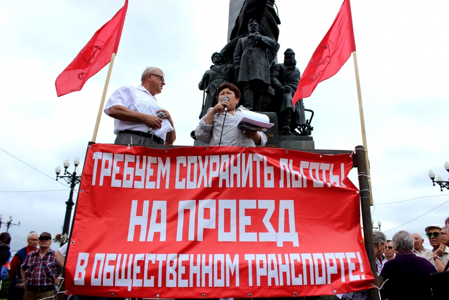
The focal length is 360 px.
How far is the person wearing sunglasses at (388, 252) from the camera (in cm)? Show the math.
Edges: (387, 239), (383, 264)
Actual span ≈ 37.3 cm
Span in the image = √((387 - 383)² + (264 - 239)²) = 25 px
Distance = focal length × actual span / span in the image = 360 × 37.3 / 25 = 537.1 cm
